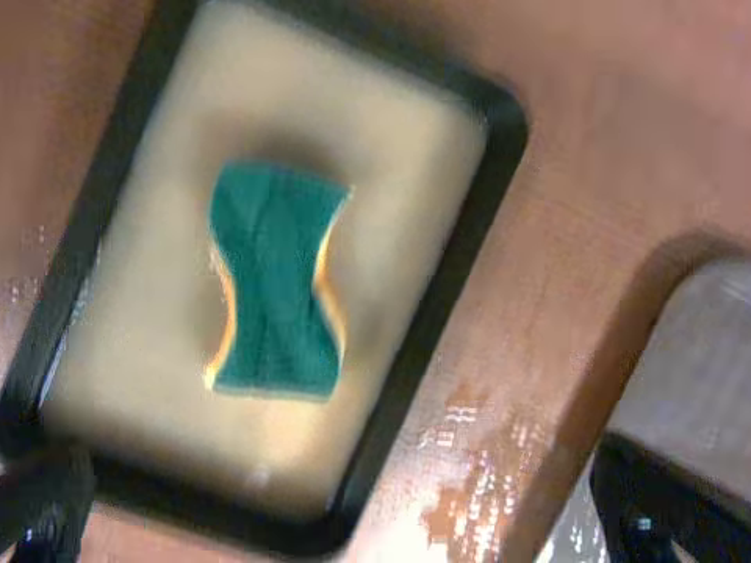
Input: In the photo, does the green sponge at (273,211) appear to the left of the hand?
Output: Yes
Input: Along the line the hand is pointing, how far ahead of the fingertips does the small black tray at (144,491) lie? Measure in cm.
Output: About 13.0 centimeters
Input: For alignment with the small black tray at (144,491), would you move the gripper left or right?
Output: Left
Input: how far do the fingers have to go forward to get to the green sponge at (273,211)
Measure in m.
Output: About 0.171 meters
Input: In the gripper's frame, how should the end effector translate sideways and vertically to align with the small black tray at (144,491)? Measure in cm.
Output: 11.2 centimeters to the left, 15.6 centimeters down
